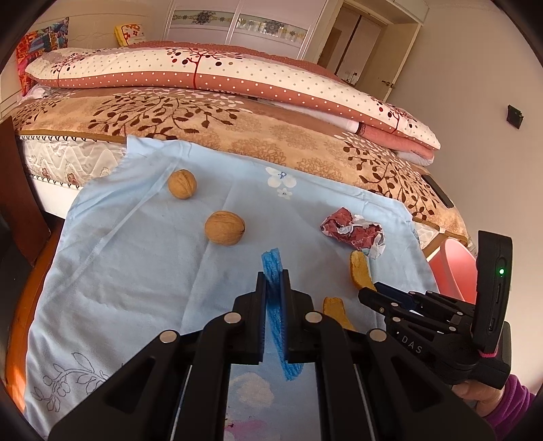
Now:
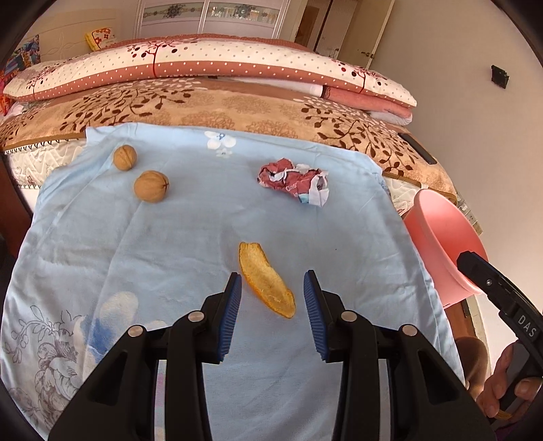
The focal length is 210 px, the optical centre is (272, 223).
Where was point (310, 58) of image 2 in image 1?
[352, 94]
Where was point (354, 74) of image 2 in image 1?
[389, 114]
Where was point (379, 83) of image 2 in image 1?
[410, 125]
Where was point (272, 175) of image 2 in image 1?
[339, 227]
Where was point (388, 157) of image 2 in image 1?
[415, 202]
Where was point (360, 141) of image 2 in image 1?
[393, 186]
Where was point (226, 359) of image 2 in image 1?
[311, 398]
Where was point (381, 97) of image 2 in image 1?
[410, 138]
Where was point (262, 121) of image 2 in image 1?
[312, 158]
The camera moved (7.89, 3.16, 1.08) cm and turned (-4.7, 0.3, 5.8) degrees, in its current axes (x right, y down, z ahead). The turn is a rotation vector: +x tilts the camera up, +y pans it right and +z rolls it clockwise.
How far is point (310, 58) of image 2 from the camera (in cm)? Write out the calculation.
Same point in image 1: (352, 94)
Lens distortion: too large to triangulate
Depth ≈ 43.7 cm
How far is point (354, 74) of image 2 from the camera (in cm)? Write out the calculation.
Same point in image 1: (389, 114)
Lens distortion: too large to triangulate
Depth ≈ 46.1 cm
